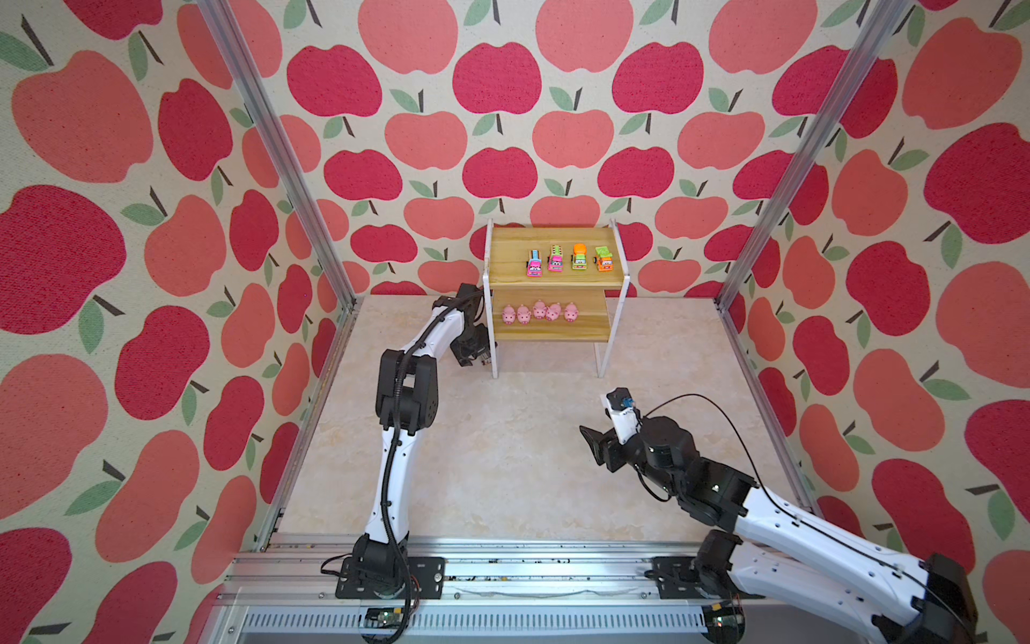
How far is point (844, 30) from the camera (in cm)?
74.3
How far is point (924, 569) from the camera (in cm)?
43.3
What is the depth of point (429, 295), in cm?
125.7
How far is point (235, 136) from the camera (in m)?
0.771
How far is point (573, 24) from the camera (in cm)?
76.1
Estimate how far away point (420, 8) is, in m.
0.734
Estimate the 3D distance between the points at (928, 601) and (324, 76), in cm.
121.9
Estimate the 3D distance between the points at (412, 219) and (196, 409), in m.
0.647
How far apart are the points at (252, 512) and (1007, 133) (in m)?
1.434
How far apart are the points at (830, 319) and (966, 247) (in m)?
0.272
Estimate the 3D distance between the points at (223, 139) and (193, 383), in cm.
47.3
